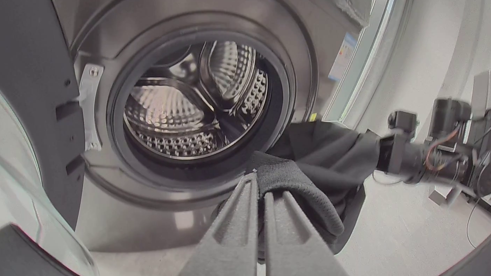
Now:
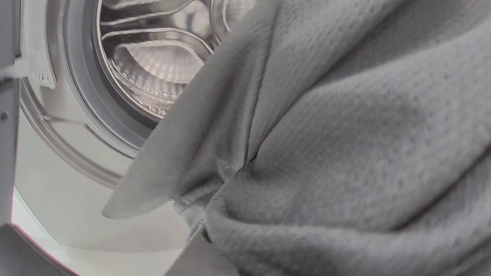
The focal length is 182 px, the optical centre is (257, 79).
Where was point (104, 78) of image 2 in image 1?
[127, 135]
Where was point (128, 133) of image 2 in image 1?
[148, 172]
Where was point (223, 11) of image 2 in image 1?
[207, 65]
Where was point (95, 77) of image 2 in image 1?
[127, 141]
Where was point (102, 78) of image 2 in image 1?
[126, 135]
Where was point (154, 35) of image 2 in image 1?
[153, 82]
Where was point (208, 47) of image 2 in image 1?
[195, 89]
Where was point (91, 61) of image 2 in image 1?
[125, 133]
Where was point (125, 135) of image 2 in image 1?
[146, 174]
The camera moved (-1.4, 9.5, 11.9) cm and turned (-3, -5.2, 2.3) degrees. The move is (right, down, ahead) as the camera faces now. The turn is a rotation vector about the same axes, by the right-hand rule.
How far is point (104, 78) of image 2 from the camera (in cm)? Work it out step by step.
Match in image 1: (127, 135)
Lens distortion: too large to triangulate
Depth ~ 17.5 cm
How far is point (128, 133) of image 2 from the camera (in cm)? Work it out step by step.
Match in image 1: (148, 172)
Lens distortion: too large to triangulate
Depth ~ 17.3 cm
